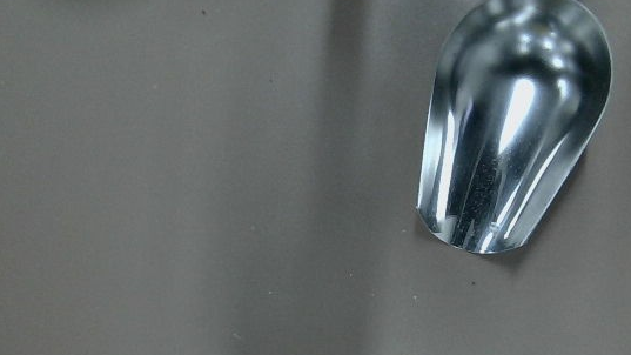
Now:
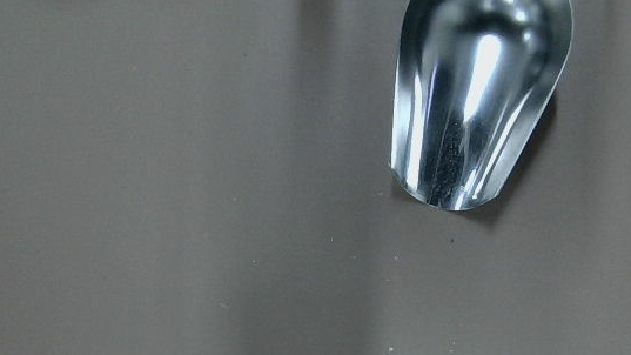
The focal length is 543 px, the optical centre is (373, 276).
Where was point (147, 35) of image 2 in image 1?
[172, 54]
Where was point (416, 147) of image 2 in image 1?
[444, 185]
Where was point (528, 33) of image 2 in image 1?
[563, 80]
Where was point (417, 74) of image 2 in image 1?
[450, 111]
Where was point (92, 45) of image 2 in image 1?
[114, 60]
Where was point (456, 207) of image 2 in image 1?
[481, 250]
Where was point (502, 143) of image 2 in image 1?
[532, 189]
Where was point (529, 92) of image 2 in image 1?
[562, 139]
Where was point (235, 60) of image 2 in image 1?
[261, 85]
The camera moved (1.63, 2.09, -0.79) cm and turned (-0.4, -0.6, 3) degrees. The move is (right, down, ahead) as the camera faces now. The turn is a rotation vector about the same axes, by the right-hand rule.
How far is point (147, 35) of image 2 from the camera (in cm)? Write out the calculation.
Match in image 1: (172, 54)
Lens distortion: small
Without the rotation = (172, 54) rotated by (0.4, 0.6, -3) degrees = (166, 61)
Shift in y = 61 - 35 = 26 px
Pixels from centre = 61 - 276 = -215 px
Depth = (focal length * move down - pixels from centre * move ahead) / shift = (543 * 2.09 - (-215) * (-0.79)) / 26 = (1134.87 - 169.85) / 26 = 965.02 / 26 = 37.1 cm
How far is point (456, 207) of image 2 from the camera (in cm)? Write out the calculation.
Match in image 1: (481, 250)
Lens distortion: small
Without the rotation = (481, 250) rotated by (0.4, 0.6, -3) degrees = (485, 240)
Shift in y = 240 - 207 = 33 px
Pixels from centre = 240 - 276 = -36 px
Depth = (focal length * move down - pixels from centre * move ahead) / shift = (543 * 2.09 - (-36) * (-0.79)) / 33 = (1134.87 - 28.44) / 33 = 1106.43 / 33 = 33.5 cm
